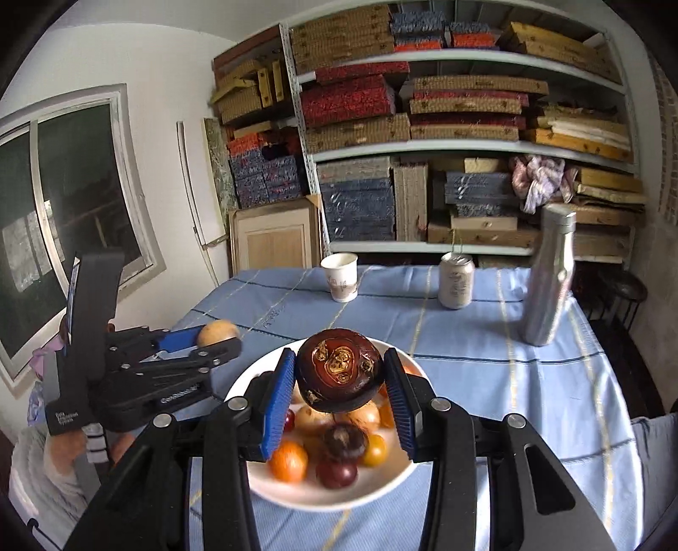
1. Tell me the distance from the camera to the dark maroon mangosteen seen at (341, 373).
112 mm
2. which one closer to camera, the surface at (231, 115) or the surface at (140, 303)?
the surface at (140, 303)
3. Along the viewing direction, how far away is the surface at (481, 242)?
1145 mm
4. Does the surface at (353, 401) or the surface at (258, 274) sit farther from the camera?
the surface at (258, 274)
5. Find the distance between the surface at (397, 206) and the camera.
1280 mm
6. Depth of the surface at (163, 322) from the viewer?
1231 mm
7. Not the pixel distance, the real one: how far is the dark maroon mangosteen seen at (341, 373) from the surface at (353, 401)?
14 mm
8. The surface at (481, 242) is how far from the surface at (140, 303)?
1791 mm
